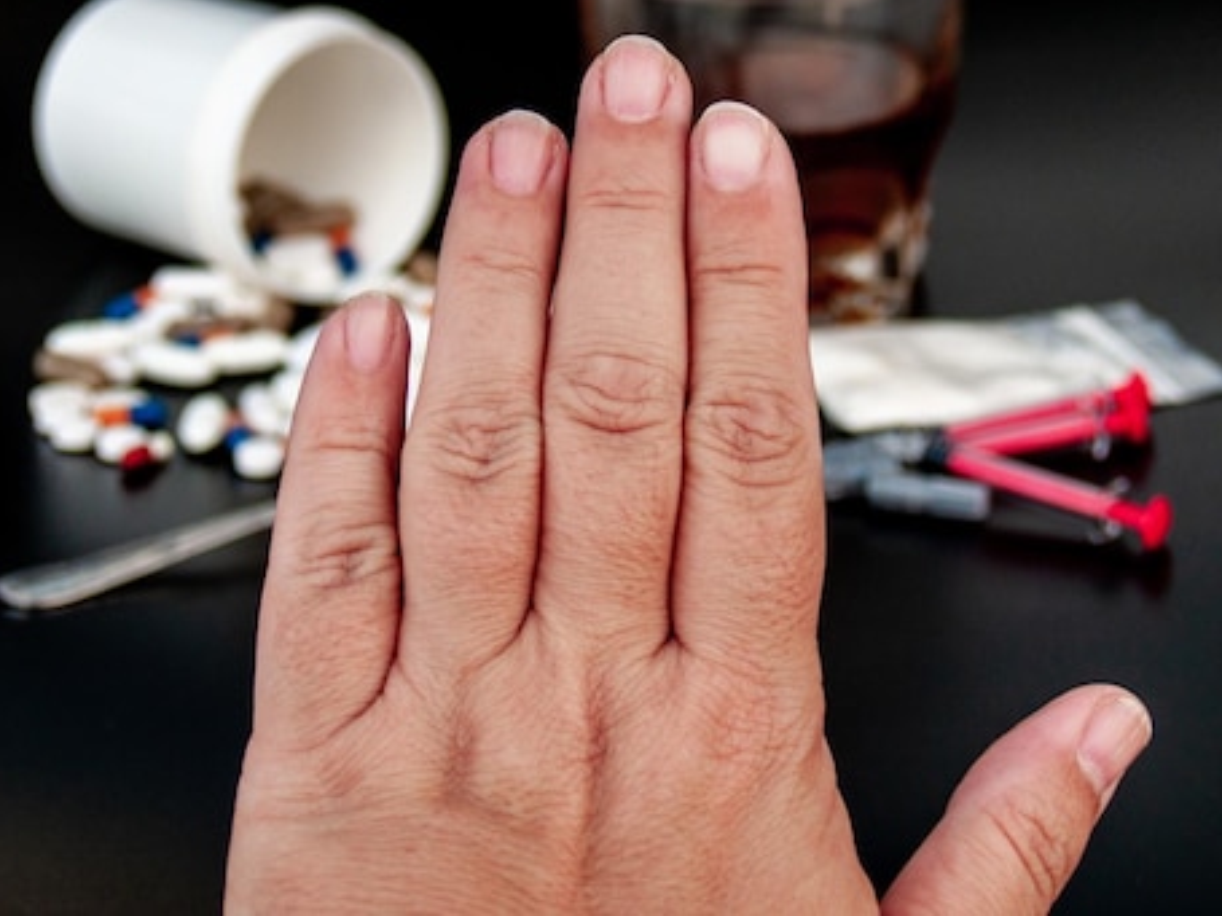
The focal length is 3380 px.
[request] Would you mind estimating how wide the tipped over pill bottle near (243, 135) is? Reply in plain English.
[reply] Probably around 2.2 inches.
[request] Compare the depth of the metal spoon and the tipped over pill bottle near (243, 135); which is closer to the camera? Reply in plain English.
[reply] It looks like the metal spoon is nearer.
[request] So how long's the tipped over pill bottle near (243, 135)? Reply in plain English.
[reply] I'd say 3.5 inches.
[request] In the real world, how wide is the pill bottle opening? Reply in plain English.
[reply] It measures about 2.2 inches.
